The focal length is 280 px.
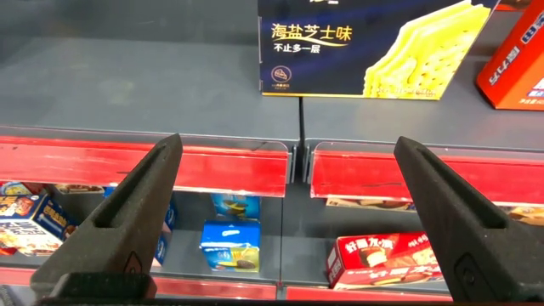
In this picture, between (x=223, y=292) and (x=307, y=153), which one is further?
(x=223, y=292)

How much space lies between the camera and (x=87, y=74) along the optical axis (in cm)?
27.0

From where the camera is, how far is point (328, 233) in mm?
590

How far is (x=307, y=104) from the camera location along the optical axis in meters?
0.243

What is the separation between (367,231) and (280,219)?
187 millimetres

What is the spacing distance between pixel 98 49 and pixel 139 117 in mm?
127

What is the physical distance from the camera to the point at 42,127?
0.226 meters

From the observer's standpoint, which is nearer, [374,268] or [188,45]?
[188,45]

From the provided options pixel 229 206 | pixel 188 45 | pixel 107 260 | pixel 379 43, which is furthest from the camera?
pixel 229 206

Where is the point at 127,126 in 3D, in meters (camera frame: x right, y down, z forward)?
(-0.117, -0.022, 0.227)

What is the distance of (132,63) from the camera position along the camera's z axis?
0.281 m

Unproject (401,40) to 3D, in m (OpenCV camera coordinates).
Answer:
(0.098, -0.084, 0.207)

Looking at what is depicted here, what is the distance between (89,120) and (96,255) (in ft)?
0.675

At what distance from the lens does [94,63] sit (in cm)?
28.1

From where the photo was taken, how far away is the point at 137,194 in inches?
3.39

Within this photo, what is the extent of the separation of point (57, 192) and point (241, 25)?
58.6cm

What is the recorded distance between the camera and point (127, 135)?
221mm

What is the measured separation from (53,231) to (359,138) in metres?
0.541

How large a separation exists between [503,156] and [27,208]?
2.060ft

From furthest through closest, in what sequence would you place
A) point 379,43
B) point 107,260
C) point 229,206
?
point 229,206 → point 379,43 → point 107,260

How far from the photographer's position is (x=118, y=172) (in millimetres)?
228

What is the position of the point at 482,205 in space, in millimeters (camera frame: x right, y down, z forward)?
(64, 16, 83)

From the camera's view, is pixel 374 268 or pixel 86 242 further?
pixel 374 268
